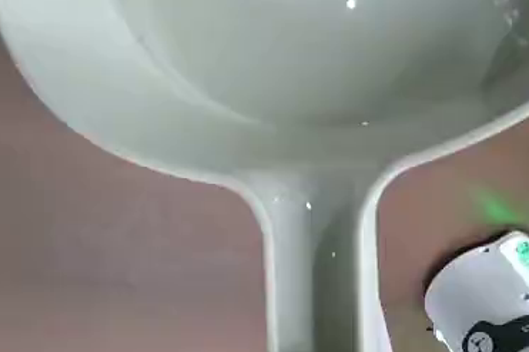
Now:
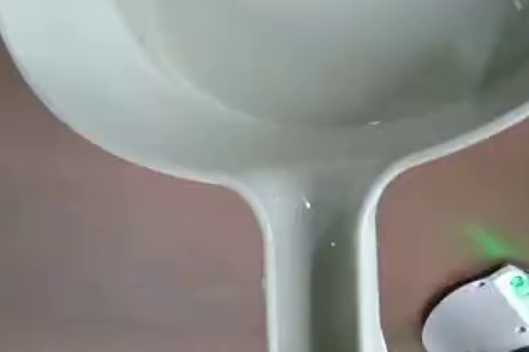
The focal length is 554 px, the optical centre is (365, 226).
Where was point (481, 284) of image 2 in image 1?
[485, 250]
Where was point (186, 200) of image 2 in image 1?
hidden
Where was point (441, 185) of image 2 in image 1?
hidden
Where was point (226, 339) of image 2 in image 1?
[224, 305]
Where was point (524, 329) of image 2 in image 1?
out of view
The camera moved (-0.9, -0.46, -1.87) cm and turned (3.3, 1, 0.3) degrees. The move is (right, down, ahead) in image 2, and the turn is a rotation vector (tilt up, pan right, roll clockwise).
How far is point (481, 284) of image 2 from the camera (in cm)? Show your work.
In image 1: (485, 250)
Lens distortion: small
Without the rotation = (485, 250) rotated by (-3.3, -1, -0.3) degrees = (476, 281)
Shift in x = 476 - 481 = -5 px, too small to triangulate
Depth by eye ~ 68.3 cm
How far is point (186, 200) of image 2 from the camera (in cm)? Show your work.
In image 1: hidden, so can't triangulate
Depth by eye ~ 50.6 cm
